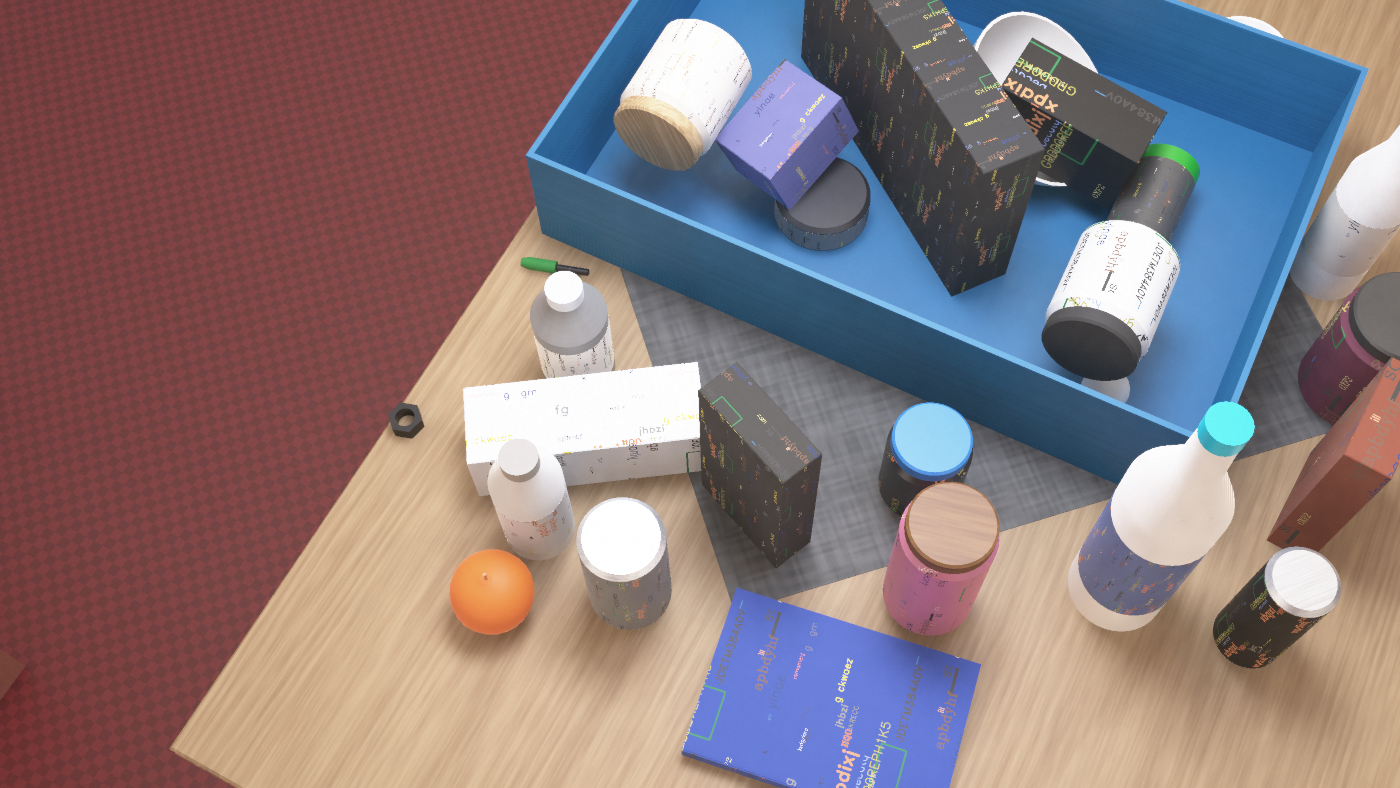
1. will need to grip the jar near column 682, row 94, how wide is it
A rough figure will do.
0.09m
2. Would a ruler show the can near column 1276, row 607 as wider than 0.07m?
no
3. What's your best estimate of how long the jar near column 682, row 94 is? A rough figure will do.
0.13m
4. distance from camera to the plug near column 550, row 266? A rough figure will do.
1.31m
